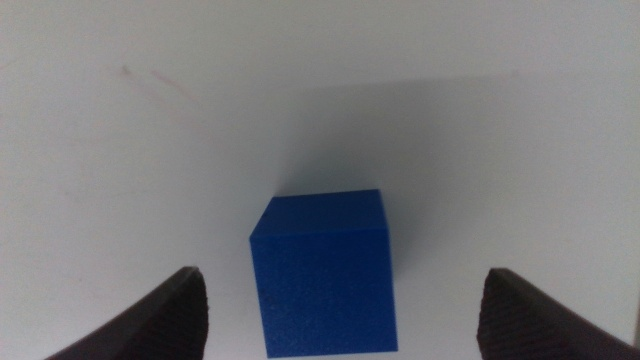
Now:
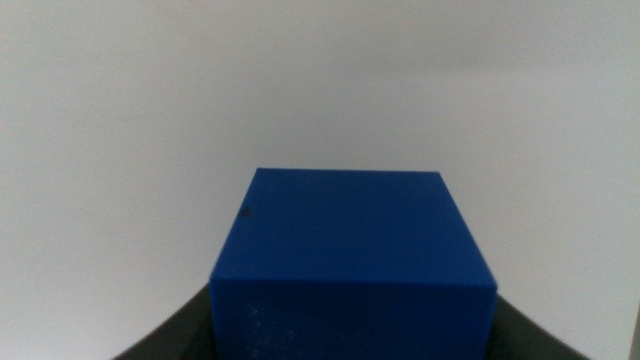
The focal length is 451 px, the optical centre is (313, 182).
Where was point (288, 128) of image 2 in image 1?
[261, 200]
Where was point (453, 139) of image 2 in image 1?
[426, 211]
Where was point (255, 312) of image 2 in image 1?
moved
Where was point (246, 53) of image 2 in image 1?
[219, 130]
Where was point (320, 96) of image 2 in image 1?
[291, 170]
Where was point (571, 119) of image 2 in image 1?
[548, 192]
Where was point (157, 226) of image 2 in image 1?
[137, 292]
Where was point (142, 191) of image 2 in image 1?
[123, 259]
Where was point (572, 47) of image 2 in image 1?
[545, 122]
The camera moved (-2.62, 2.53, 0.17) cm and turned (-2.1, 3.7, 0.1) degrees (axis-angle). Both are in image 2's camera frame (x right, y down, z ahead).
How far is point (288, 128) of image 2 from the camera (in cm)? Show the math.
In image 1: (261, 200)
Lens distortion: small
Without the rotation = (261, 200) rotated by (2.1, -3.7, -0.1) degrees = (231, 184)
Parallax in x = 231 - 288 = -57 px
Pixels from centre = 231 - 313 = -82 px
Depth = (focal length × move right - pixels from centre × move ahead) / parallax = (451 × (-2.62) - (-82) × 0.17) / (-57) = (-1181.62 - (-13.94)) / (-57) = -1167.68 / (-57) = 20.5 cm
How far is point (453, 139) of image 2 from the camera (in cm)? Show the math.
In image 1: (426, 211)
Lens distortion: small
Without the rotation = (426, 211) rotated by (2.1, -3.7, -0.1) degrees = (395, 194)
Parallax in x = 395 - 453 = -58 px
Pixels from centre = 395 - 313 = 82 px
Depth = (focal length × move right - pixels from centre × move ahead) / parallax = (451 × (-2.62) - 82 × 0.17) / (-58) = (-1181.62 - 13.94) / (-58) = -1195.56 / (-58) = 20.6 cm
